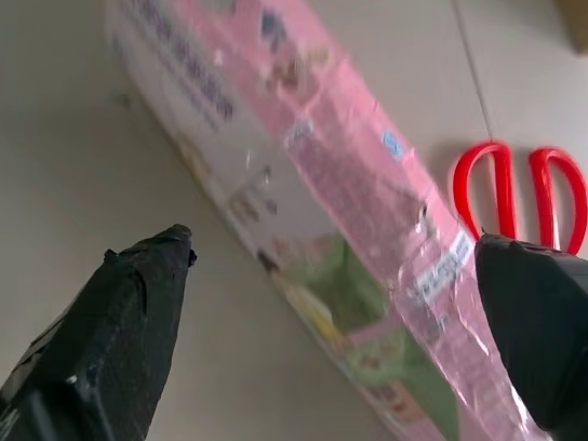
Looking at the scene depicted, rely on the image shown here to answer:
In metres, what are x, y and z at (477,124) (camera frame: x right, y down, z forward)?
(0.106, -0.055, 0.245)

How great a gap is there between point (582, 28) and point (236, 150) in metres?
0.282

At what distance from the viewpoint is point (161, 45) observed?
0.126 metres

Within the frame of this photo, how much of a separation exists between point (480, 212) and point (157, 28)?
0.610 ft

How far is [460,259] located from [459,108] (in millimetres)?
135

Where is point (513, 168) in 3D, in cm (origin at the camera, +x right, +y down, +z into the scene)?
(12.9, -3.1, 24.8)

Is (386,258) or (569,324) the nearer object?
(569,324)

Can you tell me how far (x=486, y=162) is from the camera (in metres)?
0.241

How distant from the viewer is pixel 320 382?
0.558 feet

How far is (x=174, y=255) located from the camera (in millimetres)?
89

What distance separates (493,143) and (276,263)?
0.160 metres

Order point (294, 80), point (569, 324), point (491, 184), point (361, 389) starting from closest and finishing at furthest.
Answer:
point (569, 324), point (294, 80), point (361, 389), point (491, 184)

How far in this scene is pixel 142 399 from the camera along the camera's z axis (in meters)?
0.070

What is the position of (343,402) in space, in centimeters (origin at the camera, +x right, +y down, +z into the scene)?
(2.0, 7.3, 17.2)

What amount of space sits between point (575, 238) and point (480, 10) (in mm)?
154

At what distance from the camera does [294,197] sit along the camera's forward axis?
0.128m

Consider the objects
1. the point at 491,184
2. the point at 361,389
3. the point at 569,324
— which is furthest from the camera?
the point at 491,184

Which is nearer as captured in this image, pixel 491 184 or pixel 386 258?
pixel 386 258

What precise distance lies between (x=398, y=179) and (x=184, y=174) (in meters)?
0.084

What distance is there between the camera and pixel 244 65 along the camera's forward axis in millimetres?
122

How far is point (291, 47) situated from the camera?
128 millimetres

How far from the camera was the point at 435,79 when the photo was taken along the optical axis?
0.789 feet

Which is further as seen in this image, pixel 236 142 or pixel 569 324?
pixel 236 142
